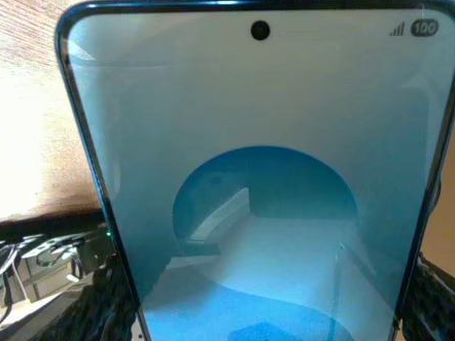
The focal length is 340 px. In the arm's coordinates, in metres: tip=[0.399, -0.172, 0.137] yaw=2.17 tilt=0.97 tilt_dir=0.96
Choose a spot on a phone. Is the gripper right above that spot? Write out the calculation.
Phone: at (266, 105)
Where the gripper would land: (267, 274)
Gap right in the picture ≈ 0.016 m
Gap up in the picture ≈ 0.038 m
Picture right, in the arm's axes = (cos(yaw), sin(yaw)) = (cos(2.17), sin(2.17)) = (-0.564, 0.826)
Picture up, in the arm's axes = (-sin(yaw), cos(yaw)) = (-0.826, -0.564)
Move = gap right · picture right + gap up · picture up = 0.016 · (-0.564, 0.826) + 0.038 · (-0.826, -0.564) = (-0.040, -0.008) m
New position = tip + move = (0.399, -0.172) + (-0.040, -0.008) = (0.359, -0.180) m
Distance to move = √((-0.040)² + (-0.008)²) = 0.041 m
Lined up (within 0.02 m)? 0.041 ≥ 0.02, so no
